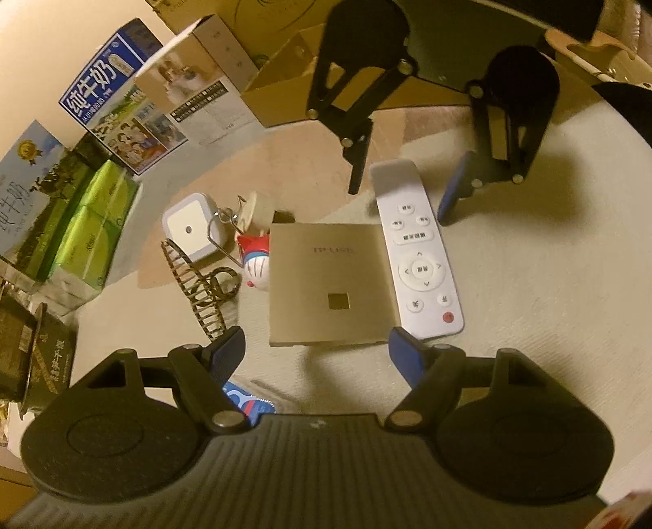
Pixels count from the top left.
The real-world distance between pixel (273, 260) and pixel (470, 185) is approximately 14 centimetres.
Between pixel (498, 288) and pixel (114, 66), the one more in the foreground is pixel (498, 288).
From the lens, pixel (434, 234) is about 20 centimetres away.
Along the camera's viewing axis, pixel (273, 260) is 19 centimetres out.
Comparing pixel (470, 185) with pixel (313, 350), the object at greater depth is pixel (313, 350).
